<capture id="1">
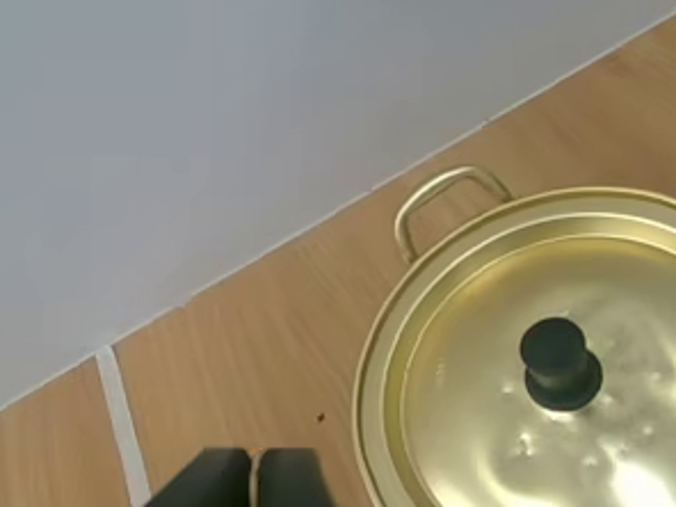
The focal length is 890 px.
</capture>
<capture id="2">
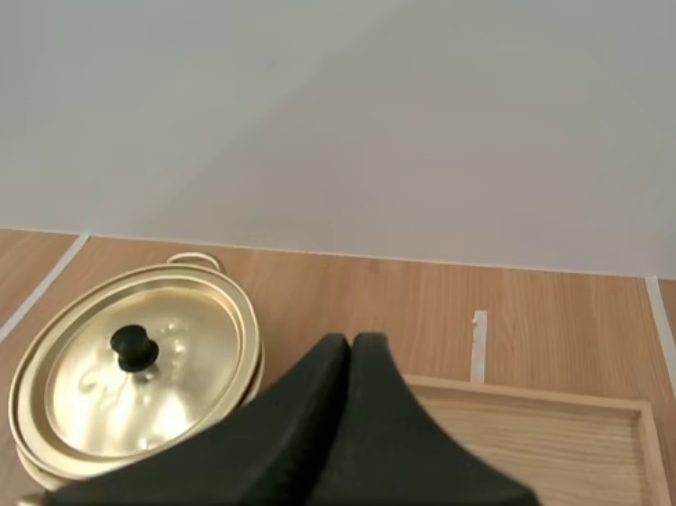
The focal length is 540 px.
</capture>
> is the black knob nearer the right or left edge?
left
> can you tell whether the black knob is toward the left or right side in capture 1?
right
